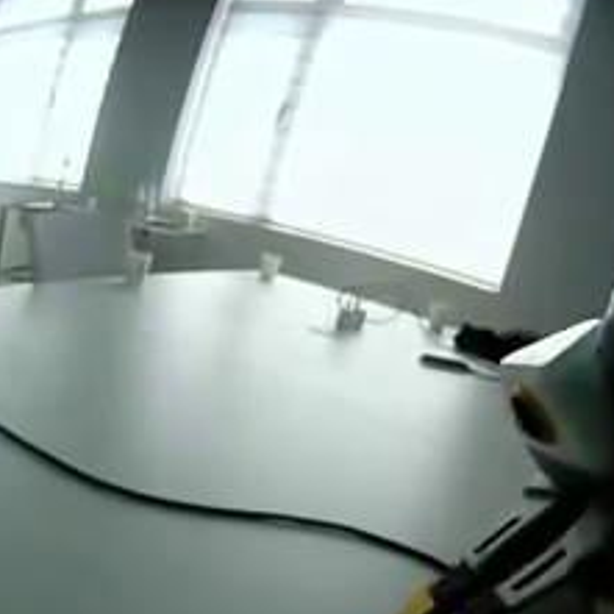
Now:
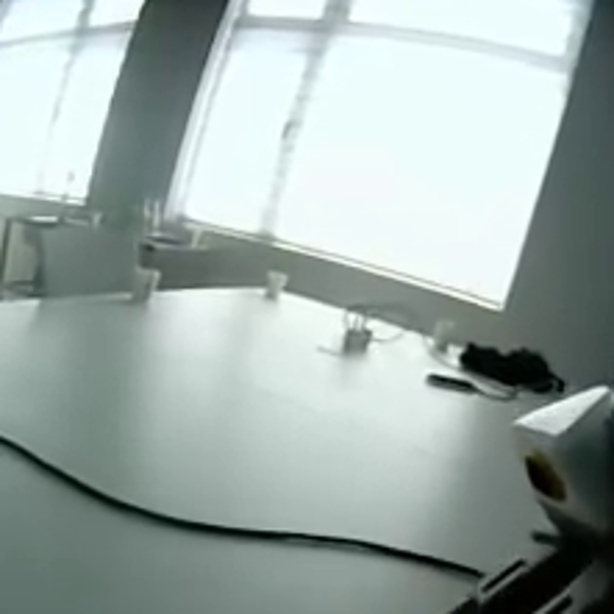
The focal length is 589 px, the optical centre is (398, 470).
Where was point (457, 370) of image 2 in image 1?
[451, 351]
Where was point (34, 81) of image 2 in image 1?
[28, 68]
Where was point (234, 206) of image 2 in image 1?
[229, 190]
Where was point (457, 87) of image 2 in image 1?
[453, 69]
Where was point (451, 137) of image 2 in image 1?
[447, 119]
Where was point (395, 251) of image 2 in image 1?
[391, 233]
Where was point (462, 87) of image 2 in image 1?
[458, 69]
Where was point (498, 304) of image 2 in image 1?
[494, 285]
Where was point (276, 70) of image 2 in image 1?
[271, 54]
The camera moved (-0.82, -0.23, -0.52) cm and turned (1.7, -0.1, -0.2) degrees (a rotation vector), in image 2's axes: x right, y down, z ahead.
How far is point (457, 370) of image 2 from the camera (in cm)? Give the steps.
In image 1: (451, 351)
Lens distortion: small
Corrected for the turn = (451, 351) rotated by (-1.7, 0.1, 0.2) degrees = (452, 369)
Parallax in x = 452 − 457 = -5 px, too small to triangulate
Depth ≈ 155.9 cm
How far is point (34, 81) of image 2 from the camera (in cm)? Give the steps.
In image 1: (28, 68)
Lens distortion: too large to triangulate
Depth ≈ 296.3 cm
